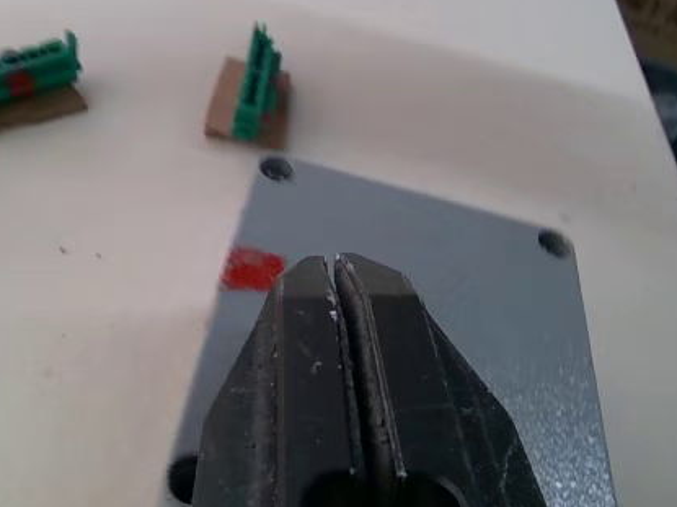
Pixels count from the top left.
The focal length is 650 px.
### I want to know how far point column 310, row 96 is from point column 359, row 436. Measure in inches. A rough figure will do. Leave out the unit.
8

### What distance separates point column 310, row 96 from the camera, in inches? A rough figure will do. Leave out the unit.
10

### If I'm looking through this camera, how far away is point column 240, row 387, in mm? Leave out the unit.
69

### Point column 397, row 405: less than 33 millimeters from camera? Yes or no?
no

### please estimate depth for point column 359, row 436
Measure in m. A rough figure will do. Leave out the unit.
0.06

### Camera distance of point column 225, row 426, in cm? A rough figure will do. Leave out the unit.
6

